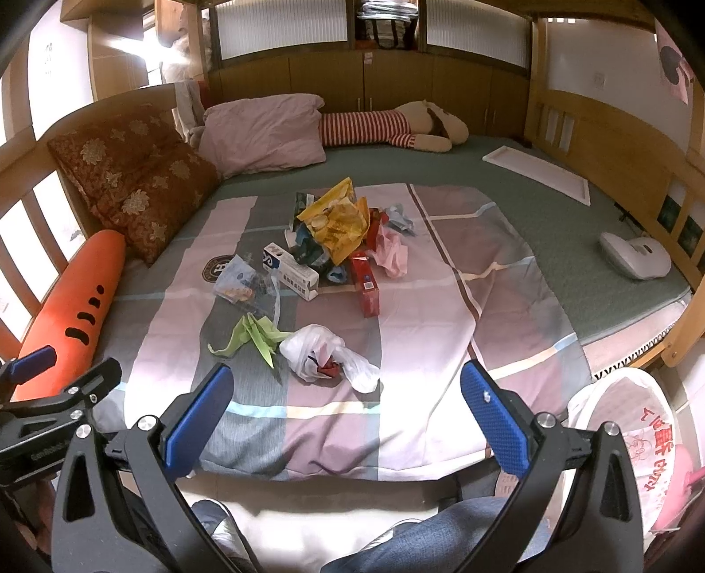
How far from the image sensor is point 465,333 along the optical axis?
1.179 ft

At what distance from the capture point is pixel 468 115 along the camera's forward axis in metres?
1.259

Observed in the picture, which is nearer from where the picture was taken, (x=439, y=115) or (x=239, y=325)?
(x=239, y=325)

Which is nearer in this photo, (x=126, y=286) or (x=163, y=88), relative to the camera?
(x=126, y=286)

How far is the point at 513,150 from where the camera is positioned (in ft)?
3.634

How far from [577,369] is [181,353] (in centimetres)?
61.9

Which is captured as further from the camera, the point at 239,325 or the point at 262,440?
the point at 239,325

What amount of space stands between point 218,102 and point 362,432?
1.609 metres

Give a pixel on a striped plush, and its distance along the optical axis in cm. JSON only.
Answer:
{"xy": [392, 125], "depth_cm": 101.1}

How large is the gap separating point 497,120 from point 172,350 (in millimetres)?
1853

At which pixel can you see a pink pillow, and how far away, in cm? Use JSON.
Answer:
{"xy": [264, 132], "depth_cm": 85.7}

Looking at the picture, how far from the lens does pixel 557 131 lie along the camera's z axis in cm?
102.3

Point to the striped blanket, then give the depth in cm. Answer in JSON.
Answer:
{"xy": [423, 318], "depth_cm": 39.7}

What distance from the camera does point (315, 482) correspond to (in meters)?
0.513

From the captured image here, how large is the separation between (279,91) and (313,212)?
115.6 cm

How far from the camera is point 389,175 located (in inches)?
31.30

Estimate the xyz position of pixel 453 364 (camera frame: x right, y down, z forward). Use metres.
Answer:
(0.134, 0.103, 0.334)

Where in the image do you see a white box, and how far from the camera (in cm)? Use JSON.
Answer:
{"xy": [290, 271], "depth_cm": 43.2}

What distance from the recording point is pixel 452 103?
1.213 m

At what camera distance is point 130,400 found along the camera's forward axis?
11.21 inches

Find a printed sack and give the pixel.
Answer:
[636, 438]

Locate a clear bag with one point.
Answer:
(239, 282)

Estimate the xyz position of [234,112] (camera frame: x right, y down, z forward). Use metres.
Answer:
(-0.475, -0.704, 0.867)
